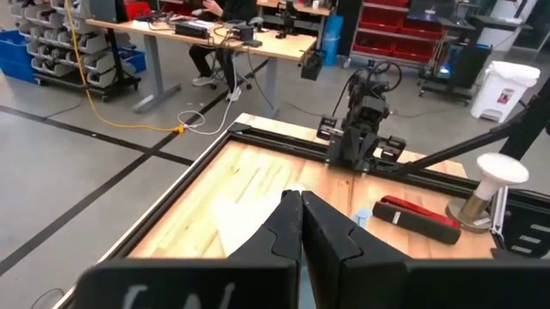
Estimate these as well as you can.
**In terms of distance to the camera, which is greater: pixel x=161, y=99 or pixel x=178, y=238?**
pixel x=161, y=99

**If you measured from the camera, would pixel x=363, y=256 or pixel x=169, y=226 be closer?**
pixel x=363, y=256

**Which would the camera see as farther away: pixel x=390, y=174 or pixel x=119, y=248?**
pixel x=390, y=174

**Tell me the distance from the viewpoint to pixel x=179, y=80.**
348.9 centimeters

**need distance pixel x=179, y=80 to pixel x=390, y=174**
328.1 centimeters

